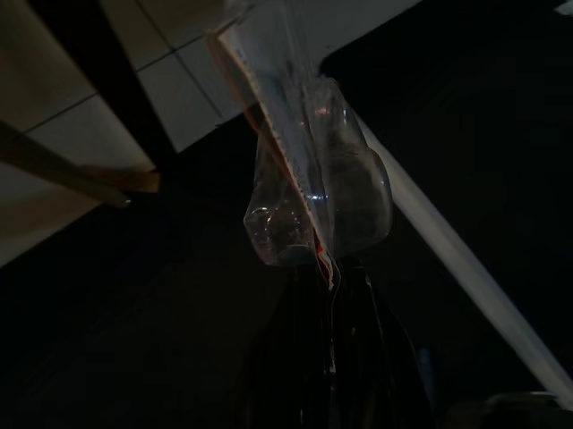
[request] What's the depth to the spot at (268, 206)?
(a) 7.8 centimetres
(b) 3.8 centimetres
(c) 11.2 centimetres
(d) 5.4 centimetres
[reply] c
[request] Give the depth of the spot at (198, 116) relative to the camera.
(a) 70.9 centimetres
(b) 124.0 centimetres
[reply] a
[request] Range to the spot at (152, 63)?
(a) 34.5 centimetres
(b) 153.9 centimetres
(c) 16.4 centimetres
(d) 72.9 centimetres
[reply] d
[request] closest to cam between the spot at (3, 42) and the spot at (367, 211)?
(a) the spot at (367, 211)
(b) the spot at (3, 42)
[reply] a
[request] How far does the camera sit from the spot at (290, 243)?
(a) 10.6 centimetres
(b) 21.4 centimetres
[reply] a
